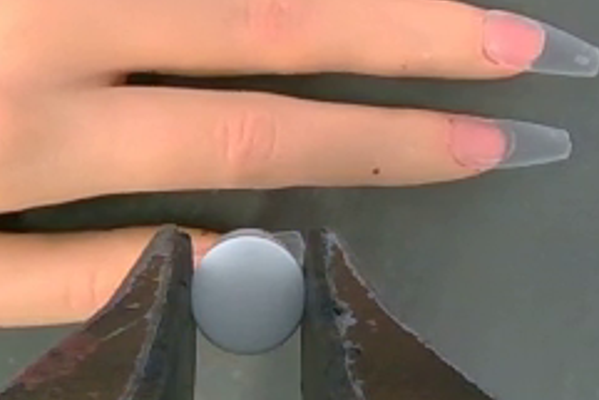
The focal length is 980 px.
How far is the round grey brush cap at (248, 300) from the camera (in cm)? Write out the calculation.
Actual size ≈ 1.6 cm
Edge pixels: (248, 232), (248, 354)
Size in pixels = 354 - 232 = 122 px
Depth = focal length × actual size / size in pixels = 980 × 1.6 / 122 = 12.9 cm
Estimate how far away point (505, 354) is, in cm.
17.5
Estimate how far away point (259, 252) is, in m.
0.13
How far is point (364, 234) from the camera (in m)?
0.18
